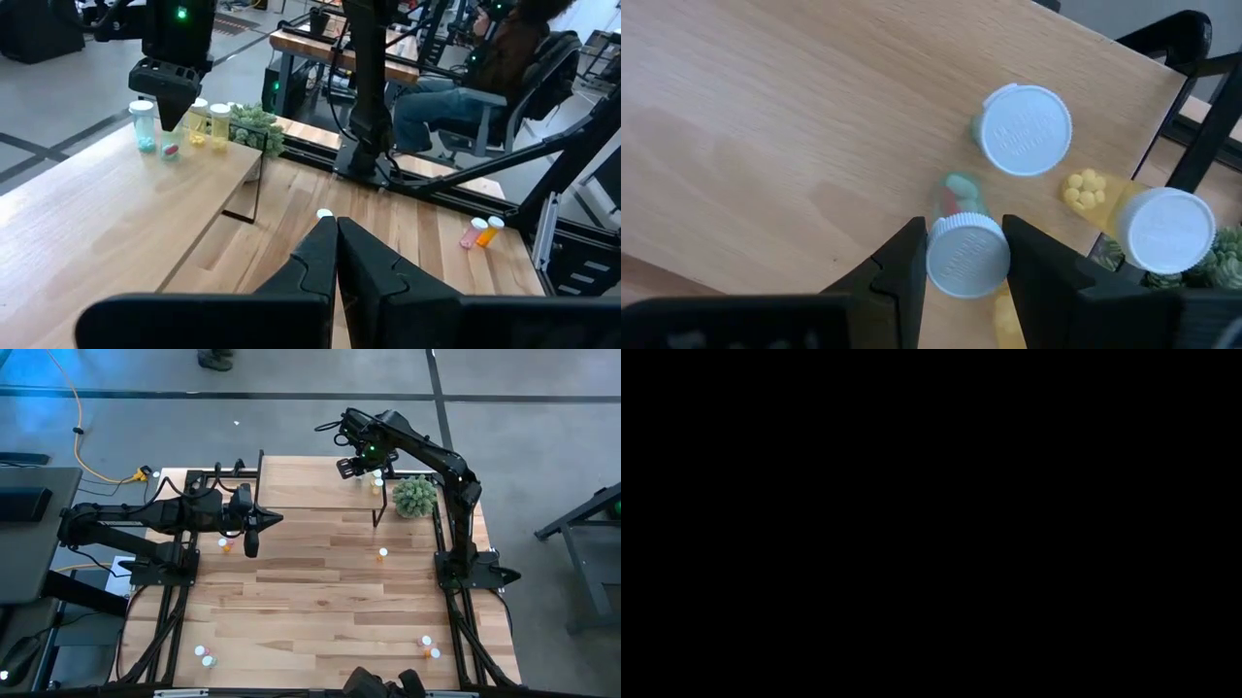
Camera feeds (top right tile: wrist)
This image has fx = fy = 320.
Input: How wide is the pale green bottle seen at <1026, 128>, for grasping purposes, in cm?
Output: 2.6 centimeters
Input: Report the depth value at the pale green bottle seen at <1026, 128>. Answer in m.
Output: 0.088 meters
